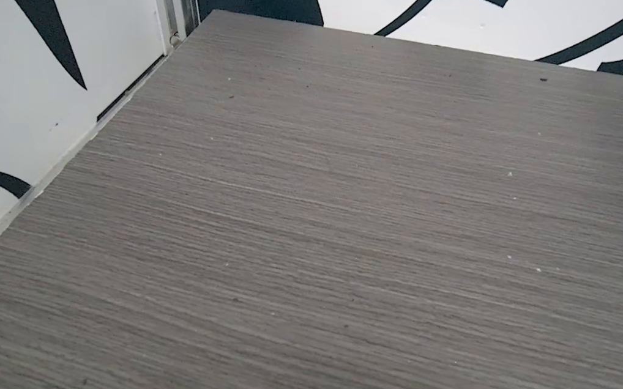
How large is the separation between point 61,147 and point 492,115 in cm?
34.9

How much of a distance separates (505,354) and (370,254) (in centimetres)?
7.8

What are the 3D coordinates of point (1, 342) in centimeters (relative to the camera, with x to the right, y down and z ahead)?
(-14.1, 6.3, 17.6)

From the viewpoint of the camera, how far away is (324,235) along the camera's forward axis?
232 millimetres

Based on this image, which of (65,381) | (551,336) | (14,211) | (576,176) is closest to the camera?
(65,381)

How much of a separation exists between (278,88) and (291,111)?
0.03 meters

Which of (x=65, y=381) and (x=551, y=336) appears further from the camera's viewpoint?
(x=551, y=336)

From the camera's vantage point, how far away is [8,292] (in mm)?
194

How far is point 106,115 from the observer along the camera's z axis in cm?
39.4

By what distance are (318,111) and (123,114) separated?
144 mm

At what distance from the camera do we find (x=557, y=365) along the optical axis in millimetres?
182

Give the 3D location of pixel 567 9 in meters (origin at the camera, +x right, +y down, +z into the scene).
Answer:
(0.228, -0.152, 0.393)

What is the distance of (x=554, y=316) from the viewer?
20.0 centimetres

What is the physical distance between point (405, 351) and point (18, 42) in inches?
12.68

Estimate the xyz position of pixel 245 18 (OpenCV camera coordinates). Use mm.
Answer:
(-67, -161, 425)

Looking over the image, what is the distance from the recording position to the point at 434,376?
0.575 ft

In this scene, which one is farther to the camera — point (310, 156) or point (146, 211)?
point (310, 156)

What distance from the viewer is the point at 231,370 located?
17.2 centimetres

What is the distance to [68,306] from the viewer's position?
191 mm

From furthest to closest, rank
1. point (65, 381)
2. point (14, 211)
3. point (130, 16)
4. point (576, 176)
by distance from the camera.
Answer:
point (130, 16)
point (14, 211)
point (576, 176)
point (65, 381)

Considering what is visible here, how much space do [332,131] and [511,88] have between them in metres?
0.16

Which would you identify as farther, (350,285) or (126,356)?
(350,285)

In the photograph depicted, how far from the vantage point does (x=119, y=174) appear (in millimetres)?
259
